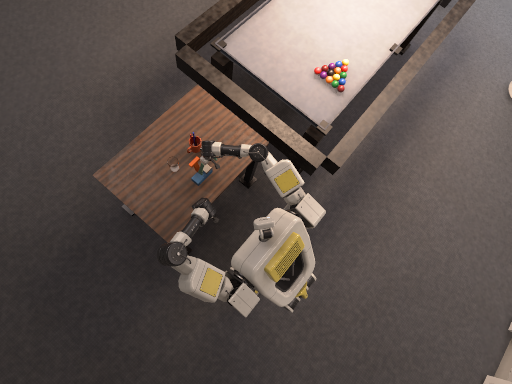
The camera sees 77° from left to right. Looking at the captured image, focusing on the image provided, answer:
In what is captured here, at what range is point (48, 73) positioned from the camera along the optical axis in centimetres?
306.5

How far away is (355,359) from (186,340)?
138.0 cm

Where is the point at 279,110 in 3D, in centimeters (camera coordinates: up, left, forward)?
(83.0, -23.9, 326.8)

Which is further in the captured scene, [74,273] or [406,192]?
[406,192]

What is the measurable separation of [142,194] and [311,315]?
5.563ft

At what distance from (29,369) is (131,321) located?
29.34 inches

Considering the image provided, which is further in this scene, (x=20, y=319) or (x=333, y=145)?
(x=333, y=145)

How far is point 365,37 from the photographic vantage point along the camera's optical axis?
8.801ft

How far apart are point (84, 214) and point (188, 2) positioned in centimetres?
253.0

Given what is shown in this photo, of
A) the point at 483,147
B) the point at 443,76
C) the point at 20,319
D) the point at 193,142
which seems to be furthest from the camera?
the point at 443,76

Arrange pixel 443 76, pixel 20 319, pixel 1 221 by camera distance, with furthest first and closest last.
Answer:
pixel 443 76 > pixel 1 221 > pixel 20 319

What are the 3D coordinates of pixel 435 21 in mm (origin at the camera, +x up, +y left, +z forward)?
(2096, -2207, 3947)

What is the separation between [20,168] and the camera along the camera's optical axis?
275.7 centimetres

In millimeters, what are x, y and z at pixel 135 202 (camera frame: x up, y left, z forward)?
(-66, 756, 2014)

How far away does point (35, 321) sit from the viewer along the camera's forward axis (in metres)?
2.42

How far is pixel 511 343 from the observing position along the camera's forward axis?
2.81m

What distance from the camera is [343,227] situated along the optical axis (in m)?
2.97

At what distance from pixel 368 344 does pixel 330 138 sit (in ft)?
6.26

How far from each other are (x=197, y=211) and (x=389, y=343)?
2.19 metres

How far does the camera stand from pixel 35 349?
2.37 metres

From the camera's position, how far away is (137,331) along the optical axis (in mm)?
2489

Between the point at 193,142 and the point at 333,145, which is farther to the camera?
the point at 333,145

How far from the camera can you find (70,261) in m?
2.58
